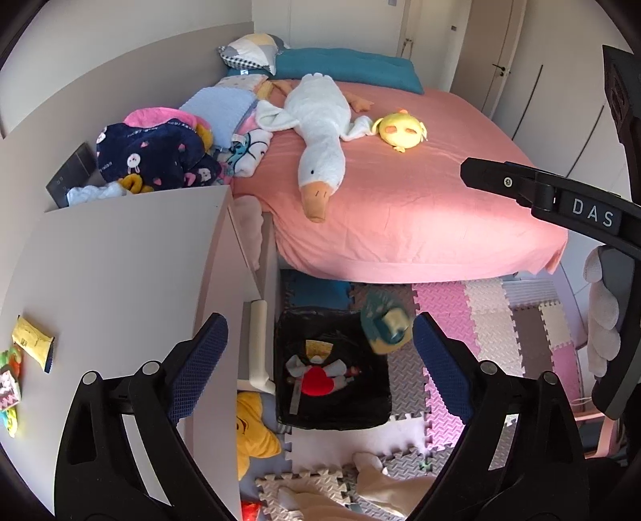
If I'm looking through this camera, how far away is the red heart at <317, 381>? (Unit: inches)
30.9 in
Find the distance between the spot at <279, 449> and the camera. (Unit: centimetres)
66.4 cm
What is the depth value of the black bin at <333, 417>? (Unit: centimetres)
66.8 cm
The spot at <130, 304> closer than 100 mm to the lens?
No
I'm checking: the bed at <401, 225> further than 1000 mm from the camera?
No
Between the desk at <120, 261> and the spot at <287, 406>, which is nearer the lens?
The desk at <120, 261>
